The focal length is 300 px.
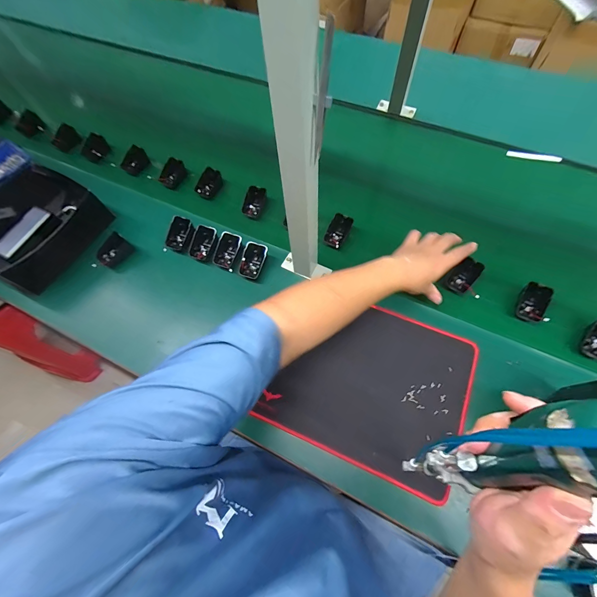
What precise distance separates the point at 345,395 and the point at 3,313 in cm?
95.3

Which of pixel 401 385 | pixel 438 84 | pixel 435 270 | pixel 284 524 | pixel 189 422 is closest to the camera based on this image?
pixel 189 422

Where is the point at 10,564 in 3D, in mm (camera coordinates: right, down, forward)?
(-149, 139, 154)

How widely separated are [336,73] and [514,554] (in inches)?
54.37

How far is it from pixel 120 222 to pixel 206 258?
21.7 cm

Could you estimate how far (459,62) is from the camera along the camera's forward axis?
2.833 ft

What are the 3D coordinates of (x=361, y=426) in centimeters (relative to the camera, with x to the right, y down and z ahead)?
(11.4, 23.2, 52.3)

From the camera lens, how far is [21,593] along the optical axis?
14.9 centimetres

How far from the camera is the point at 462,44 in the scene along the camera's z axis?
4.308ft

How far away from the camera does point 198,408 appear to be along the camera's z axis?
0.884ft

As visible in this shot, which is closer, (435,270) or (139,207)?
(435,270)

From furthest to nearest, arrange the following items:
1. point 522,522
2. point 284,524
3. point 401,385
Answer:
point 401,385 → point 284,524 → point 522,522

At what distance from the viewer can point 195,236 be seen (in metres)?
0.623

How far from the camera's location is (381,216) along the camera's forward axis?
1038 mm

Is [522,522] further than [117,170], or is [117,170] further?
[117,170]

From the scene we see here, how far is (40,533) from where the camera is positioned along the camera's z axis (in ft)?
0.540

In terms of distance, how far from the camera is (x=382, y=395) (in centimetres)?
53.2

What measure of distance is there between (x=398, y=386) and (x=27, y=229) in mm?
754

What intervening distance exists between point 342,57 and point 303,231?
1011mm

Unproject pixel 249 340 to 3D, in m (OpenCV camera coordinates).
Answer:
(-0.052, 0.047, 0.323)

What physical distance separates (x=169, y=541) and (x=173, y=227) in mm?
553

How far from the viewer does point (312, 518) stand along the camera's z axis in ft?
1.079

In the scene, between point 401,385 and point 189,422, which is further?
point 401,385
